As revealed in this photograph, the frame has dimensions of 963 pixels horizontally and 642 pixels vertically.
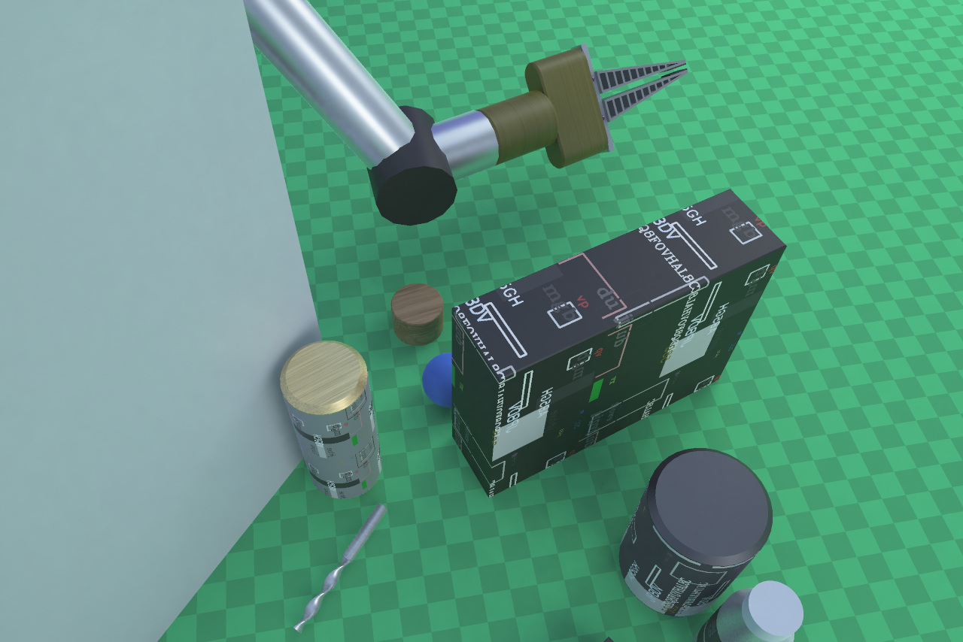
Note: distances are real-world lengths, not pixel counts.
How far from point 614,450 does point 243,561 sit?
279mm

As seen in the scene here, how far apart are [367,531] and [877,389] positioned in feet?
1.371

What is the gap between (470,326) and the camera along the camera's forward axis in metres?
0.481

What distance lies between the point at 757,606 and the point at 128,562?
350mm

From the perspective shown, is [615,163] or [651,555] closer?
[651,555]

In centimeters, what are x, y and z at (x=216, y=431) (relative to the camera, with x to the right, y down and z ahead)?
(-15.5, 6.5, 48.2)

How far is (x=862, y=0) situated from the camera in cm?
97.2

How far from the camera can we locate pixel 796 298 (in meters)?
0.712

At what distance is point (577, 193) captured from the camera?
0.777 m

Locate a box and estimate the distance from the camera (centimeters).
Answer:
(604,337), 49.0 centimeters

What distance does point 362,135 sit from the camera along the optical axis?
603 millimetres

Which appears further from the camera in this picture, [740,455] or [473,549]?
[740,455]

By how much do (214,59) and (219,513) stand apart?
0.306 meters

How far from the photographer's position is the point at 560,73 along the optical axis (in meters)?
0.687

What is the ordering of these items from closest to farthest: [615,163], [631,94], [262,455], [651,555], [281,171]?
1. [281,171]
2. [651,555]
3. [262,455]
4. [631,94]
5. [615,163]

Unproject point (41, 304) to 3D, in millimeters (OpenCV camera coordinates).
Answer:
(-171, -6, 319)

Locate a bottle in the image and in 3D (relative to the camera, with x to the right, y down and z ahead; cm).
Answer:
(755, 616), at (15.0, 16.1, 44.9)

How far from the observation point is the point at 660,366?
0.572 m

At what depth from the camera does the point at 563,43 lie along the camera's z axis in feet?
2.977
